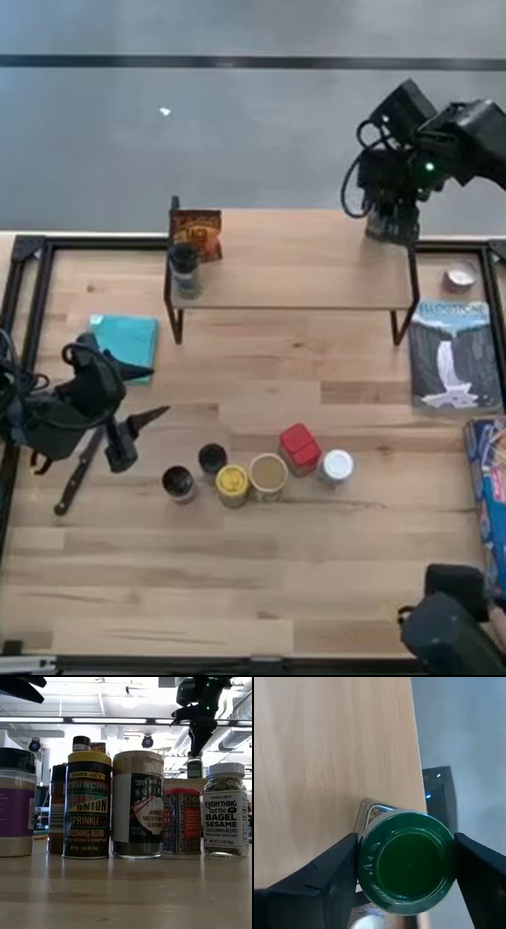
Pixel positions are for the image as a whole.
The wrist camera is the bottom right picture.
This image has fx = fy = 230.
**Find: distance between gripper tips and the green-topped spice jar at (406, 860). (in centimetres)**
1.6 centimetres

